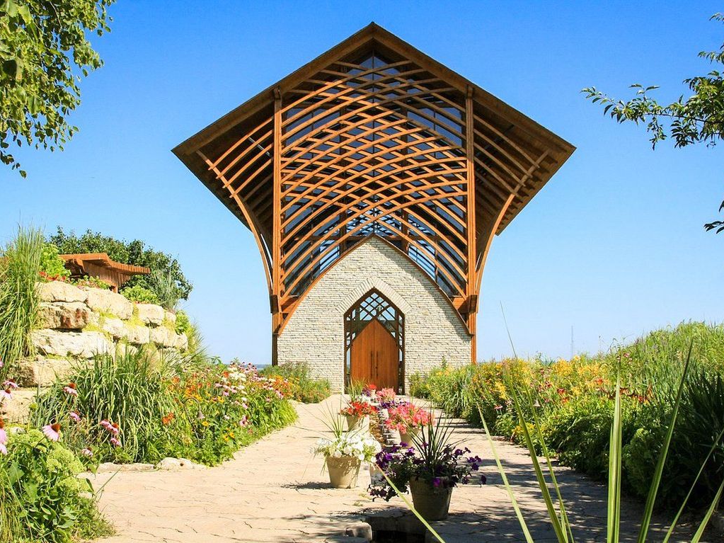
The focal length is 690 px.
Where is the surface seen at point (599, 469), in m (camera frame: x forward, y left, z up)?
(7.57, -2.62, -2.18)

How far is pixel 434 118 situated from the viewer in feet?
74.0

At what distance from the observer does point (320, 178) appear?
22941 mm

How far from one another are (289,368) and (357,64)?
10378 millimetres

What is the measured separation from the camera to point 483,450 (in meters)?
9.80

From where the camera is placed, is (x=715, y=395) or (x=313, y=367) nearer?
(x=715, y=395)

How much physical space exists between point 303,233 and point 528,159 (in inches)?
319

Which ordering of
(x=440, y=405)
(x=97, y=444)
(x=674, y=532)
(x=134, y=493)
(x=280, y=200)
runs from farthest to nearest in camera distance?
(x=280, y=200), (x=440, y=405), (x=97, y=444), (x=134, y=493), (x=674, y=532)

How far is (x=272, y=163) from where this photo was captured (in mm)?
22774

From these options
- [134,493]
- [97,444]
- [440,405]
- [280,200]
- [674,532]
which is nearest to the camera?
[674,532]

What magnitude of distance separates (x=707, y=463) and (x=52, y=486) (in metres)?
5.05

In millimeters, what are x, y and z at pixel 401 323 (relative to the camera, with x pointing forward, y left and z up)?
(23032, -1327, -1749)

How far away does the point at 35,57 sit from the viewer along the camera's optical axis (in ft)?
29.5

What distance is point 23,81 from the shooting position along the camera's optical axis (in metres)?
8.28

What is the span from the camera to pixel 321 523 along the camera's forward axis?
537 centimetres

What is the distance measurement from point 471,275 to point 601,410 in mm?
13690

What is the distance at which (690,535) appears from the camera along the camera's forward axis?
5234mm

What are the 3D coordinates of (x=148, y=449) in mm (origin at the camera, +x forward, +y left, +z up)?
(7954, 2456, -2049)

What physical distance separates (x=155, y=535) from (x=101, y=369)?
11.6ft

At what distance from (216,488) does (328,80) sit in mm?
18549

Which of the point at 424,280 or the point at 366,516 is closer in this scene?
the point at 366,516

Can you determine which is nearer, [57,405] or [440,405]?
[57,405]

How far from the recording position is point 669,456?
18.8ft
